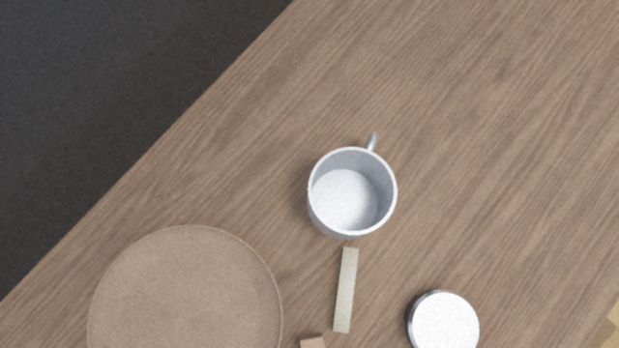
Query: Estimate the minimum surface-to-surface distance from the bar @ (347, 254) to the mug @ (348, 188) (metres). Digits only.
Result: 0.009
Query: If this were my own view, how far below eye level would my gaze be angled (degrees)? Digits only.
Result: 77
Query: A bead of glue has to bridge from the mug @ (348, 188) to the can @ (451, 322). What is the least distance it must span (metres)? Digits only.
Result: 0.097
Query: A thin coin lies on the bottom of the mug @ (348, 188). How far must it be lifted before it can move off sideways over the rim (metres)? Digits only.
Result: 0.091
